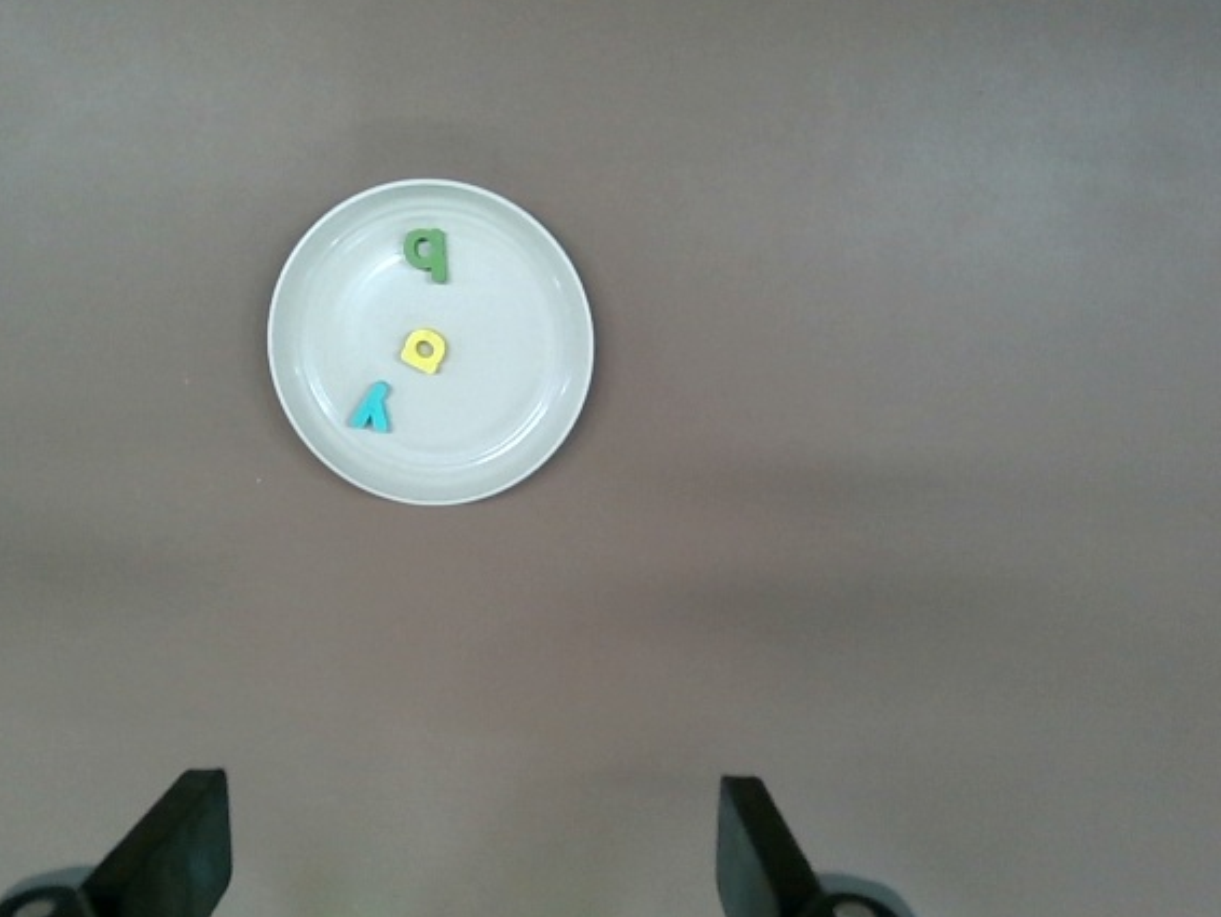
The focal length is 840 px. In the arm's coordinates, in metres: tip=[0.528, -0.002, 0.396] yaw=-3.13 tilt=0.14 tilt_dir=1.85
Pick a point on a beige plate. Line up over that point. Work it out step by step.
Beige plate: at (510, 402)
Going straight down, the gripper lands at: (490, 435)
Offset right in the picture ≈ 0.013 m
Offset up in the picture ≈ 0.022 m
Picture right, in the arm's axes = (cos(yaw), sin(yaw)) = (cos(-3.13), sin(-3.13)) = (-1.000, -0.012)
Picture up, in the arm's axes = (-sin(yaw), cos(yaw)) = (0.012, -1.000)
Move = offset right * picture right + offset up * picture up = 0.013 * (-1.000, -0.012) + 0.022 * (0.012, -1.000) = (-0.013, -0.022) m
Target = tip + move = (0.528, -0.002) + (-0.013, -0.022) = (0.515, -0.024) m
Distance to move = sqrt((-0.013)^2 + (-0.022)^2) = 0.026 m
Lined up before moving (within 0.02 m)? 0.026 >= 0.02, so no
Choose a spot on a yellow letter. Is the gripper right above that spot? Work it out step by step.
Yellow letter: at (423, 352)
Going straight down, the gripper lands at: (490, 435)
Offset right in the picture ≈ -0.041 m
Offset up in the picture ≈ 0.054 m
Picture right, in the arm's axes = (cos(yaw), sin(yaw)) = (cos(-3.13), sin(-3.13)) = (-1.000, -0.012)
Picture up, in the arm's axes = (-sin(yaw), cos(yaw)) = (0.012, -1.000)
Move = offset right * picture right + offset up * picture up = -0.041 * (-1.000, -0.012) + 0.054 * (0.012, -1.000) = (0.042, -0.054) m
Target = tip + move = (0.528, -0.002) + (0.042, -0.054) = (0.570, -0.056) m
Distance to move = sqrt(0.042^2 + (-0.054)^2) = 0.068 m
Lined up (within 0.02 m)? 0.068 >= 0.02, so no
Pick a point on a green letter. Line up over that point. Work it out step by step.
Green letter: at (423, 251)
Going straight down, the gripper lands at: (490, 435)
Offset right in the picture ≈ -0.038 m
Offset up in the picture ≈ 0.116 m
Picture right, in the arm's axes = (cos(yaw), sin(yaw)) = (cos(-3.13), sin(-3.13)) = (-1.000, -0.012)
Picture up, in the arm's axes = (-sin(yaw), cos(yaw)) = (0.012, -1.000)
Move = offset right * picture right + offset up * picture up = -0.038 * (-1.000, -0.012) + 0.116 * (0.012, -1.000) = (0.039, -0.116) m
Target = tip + move = (0.528, -0.002) + (0.039, -0.116) = (0.567, -0.118) m
Distance to move = sqrt(0.039^2 + (-0.116)^2) = 0.122 m
Lined up before moving (within 0.02 m)? 0.122 >= 0.02, so no
